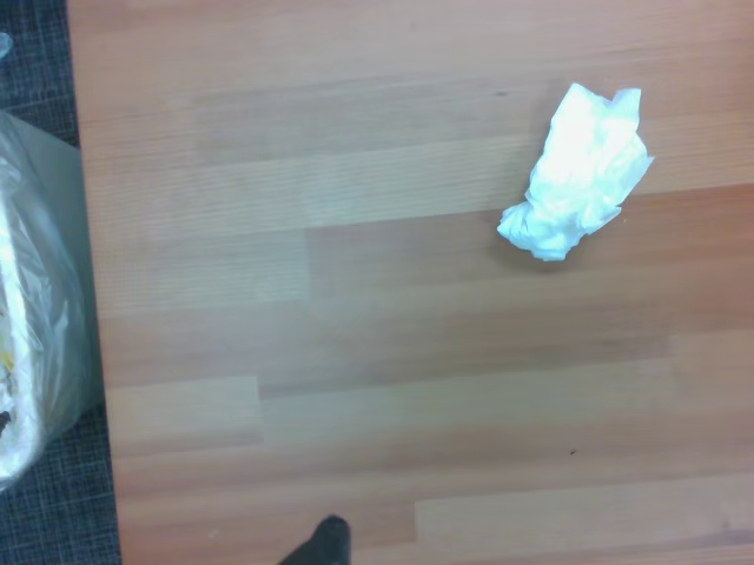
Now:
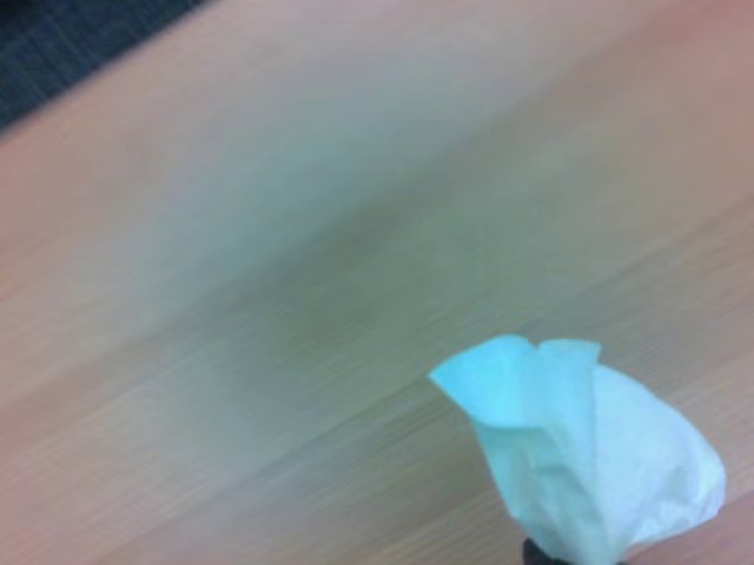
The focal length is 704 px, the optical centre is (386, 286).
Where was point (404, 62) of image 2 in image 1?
out of view
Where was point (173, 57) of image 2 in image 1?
out of view
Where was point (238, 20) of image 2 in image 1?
out of view
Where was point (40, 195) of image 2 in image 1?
out of view
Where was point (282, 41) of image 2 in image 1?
out of view
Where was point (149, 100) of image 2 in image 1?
out of view
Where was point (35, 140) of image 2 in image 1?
out of view
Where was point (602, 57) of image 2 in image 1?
out of view
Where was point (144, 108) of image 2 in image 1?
out of view
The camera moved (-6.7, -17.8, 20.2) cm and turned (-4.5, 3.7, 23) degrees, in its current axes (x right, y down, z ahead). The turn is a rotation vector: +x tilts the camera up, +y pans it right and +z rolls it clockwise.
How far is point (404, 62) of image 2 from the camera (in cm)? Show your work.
Same point in image 1: out of view, so can't triangulate
Depth by eye: about 23.3 cm
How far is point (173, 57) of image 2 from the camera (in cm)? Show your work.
Same point in image 1: out of view, so can't triangulate
Depth by eye: about 23.4 cm
